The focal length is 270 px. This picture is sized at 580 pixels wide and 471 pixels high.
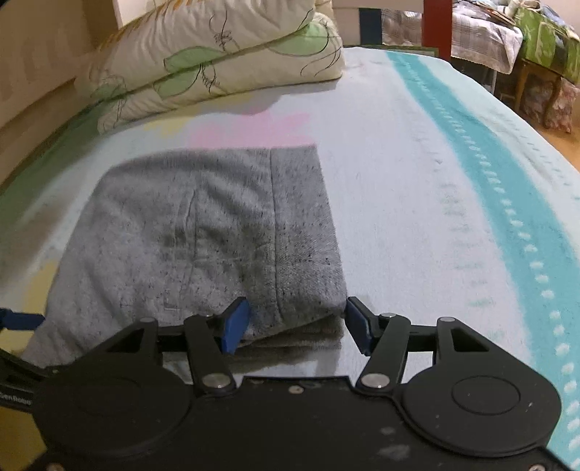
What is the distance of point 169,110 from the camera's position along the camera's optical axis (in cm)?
54.4

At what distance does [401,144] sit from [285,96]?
10.57 inches

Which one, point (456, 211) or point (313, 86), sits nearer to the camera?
point (456, 211)

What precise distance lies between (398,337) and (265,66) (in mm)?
553

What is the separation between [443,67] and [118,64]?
87.4 centimetres

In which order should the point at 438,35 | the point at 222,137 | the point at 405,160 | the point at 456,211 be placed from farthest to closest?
the point at 438,35, the point at 222,137, the point at 405,160, the point at 456,211

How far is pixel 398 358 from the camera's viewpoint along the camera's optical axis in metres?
0.06

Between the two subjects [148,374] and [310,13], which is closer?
[148,374]

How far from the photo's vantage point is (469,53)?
849 mm

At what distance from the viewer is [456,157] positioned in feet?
0.98

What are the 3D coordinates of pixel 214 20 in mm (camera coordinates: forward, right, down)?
(401, -154, -433)

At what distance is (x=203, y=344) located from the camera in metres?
0.07

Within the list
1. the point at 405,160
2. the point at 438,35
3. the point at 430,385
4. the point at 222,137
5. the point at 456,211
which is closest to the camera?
the point at 430,385

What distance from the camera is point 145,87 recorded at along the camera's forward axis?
0.50 m

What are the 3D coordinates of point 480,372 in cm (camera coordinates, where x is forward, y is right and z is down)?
(4.9, 4.7, 3.4)

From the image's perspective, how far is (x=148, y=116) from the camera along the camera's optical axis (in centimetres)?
55.5

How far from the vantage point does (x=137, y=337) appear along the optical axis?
74 mm

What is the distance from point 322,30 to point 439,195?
1.354ft

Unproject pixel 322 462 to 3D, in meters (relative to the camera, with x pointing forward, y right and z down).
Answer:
(0.034, 0.005, 0.038)

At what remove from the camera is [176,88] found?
19.76 inches

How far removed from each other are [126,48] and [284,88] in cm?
39.5

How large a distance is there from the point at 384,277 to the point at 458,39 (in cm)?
133.8

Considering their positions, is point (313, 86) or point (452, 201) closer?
point (452, 201)
